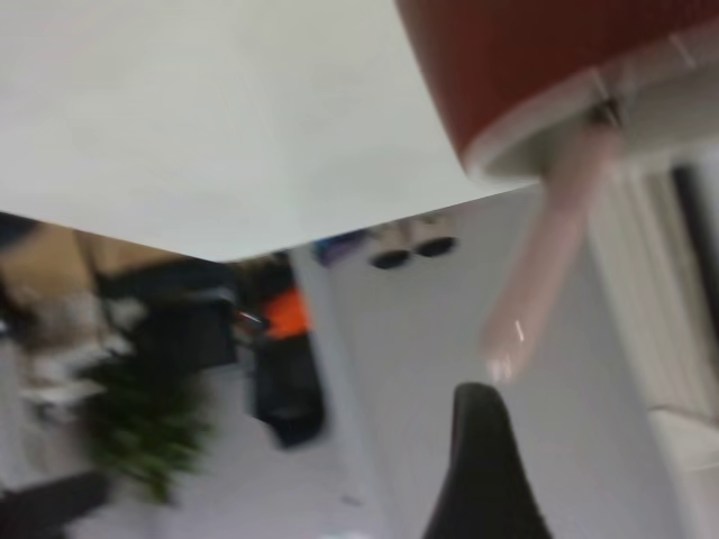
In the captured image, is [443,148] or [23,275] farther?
[23,275]

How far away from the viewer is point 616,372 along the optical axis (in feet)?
4.78

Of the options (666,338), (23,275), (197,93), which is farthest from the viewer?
(23,275)

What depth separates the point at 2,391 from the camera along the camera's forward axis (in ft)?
11.28

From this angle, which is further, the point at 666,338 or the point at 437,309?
the point at 437,309

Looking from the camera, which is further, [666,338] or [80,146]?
[666,338]

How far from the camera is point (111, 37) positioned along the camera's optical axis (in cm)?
23.7

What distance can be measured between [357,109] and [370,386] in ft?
4.09

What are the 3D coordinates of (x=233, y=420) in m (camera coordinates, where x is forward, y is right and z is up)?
(4.645, -0.901, -0.965)

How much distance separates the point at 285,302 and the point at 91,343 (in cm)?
98.9

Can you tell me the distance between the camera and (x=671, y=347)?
3.898 feet

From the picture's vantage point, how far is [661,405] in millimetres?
1284

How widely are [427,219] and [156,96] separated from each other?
1.15 meters

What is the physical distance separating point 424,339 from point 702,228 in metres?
0.63

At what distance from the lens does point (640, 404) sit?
1445 mm

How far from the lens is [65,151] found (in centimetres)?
32.2

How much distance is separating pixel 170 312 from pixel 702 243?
2.79 m

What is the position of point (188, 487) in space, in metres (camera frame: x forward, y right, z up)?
(4.686, -1.209, -1.426)

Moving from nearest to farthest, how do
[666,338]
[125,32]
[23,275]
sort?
[125,32], [666,338], [23,275]

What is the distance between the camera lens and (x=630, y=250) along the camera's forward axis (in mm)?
1232

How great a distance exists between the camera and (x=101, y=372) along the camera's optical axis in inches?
147.44

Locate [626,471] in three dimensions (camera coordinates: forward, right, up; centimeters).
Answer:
(144.7, 54.0, -40.4)

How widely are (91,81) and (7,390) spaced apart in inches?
144.62
